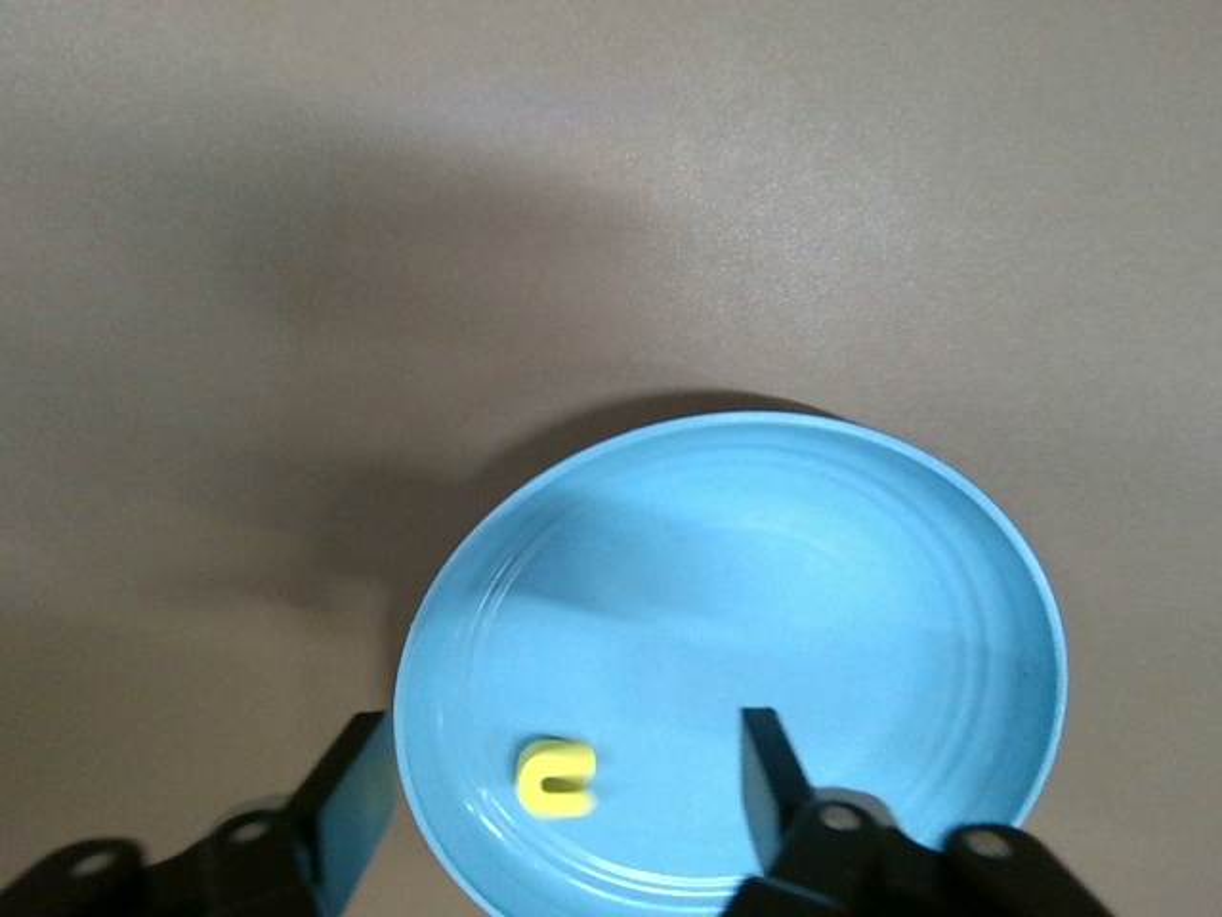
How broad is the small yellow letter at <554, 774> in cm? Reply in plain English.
It's about 2.4 centimetres across.

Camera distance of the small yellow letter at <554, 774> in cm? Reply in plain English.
23.4 centimetres, roughly.

